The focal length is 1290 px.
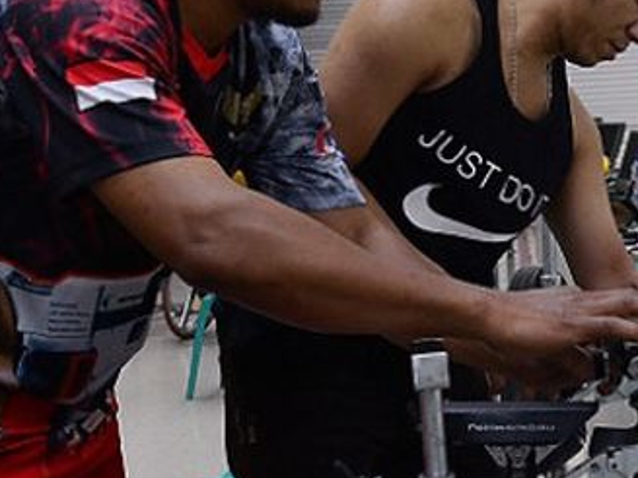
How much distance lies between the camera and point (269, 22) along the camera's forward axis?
4.26 feet

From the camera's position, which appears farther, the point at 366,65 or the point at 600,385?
the point at 366,65

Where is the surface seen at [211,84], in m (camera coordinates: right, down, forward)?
(-0.10, -0.15, 1.24)

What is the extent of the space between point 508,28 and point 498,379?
1.58 feet

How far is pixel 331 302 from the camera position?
105 centimetres

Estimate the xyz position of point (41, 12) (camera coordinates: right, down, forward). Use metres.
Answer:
(-0.22, -0.18, 1.04)

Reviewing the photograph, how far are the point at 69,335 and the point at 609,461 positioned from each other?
1.77 ft

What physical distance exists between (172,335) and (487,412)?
18.3ft

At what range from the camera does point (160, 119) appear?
100cm

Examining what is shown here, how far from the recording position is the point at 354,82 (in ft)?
5.45

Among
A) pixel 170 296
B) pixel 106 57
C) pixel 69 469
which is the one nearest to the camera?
pixel 106 57

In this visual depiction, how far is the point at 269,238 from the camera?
40.2 inches

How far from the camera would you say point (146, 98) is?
1.01 metres

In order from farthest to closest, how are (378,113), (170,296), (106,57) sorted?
(170,296), (378,113), (106,57)

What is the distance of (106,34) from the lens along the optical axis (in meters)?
1.02

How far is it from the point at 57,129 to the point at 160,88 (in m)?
0.09

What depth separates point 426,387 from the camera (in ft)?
3.47

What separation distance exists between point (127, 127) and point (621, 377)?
1.94ft

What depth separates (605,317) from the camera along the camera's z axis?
1.25 m

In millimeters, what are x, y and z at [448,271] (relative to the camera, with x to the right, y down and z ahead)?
(174, 43, 1736)

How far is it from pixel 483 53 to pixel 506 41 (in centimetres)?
5

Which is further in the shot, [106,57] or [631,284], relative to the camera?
[631,284]

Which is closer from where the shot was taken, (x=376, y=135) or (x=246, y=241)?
(x=246, y=241)
